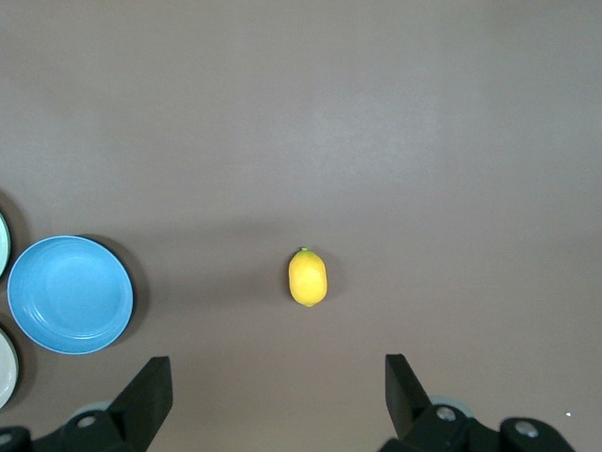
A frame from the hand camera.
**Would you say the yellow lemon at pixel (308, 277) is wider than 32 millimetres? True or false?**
True.

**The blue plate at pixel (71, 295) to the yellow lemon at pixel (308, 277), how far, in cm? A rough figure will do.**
They're about 40 centimetres apart.

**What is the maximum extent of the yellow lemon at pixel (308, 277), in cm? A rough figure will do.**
Best guess, 9 centimetres.

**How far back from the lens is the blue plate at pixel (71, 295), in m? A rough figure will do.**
Estimated at 0.60 metres.

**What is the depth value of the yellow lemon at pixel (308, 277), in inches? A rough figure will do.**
It's about 22 inches away.

